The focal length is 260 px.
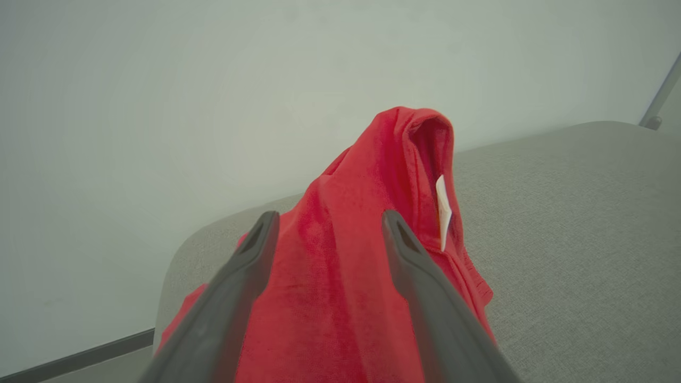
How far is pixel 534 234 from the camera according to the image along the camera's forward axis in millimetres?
279

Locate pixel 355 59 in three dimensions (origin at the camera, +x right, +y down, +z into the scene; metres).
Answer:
(0.021, -0.231, 0.396)

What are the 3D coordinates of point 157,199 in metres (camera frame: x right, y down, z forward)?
(-0.308, -0.021, 0.432)

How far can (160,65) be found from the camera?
32.4cm

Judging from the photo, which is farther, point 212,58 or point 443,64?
point 443,64

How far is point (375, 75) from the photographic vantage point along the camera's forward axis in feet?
1.379

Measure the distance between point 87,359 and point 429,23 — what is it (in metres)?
0.931

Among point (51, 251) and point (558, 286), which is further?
point (51, 251)

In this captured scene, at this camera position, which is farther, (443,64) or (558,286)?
(443,64)

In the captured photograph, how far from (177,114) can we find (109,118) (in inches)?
3.38

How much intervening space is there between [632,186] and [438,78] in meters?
0.321

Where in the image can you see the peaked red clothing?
(415, 155)

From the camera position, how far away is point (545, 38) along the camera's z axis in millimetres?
454

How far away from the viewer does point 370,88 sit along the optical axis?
43.0cm

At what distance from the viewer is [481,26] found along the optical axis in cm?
41.4

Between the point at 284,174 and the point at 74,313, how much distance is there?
543mm

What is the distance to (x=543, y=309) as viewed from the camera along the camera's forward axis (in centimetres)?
21.5

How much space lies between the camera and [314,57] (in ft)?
1.239
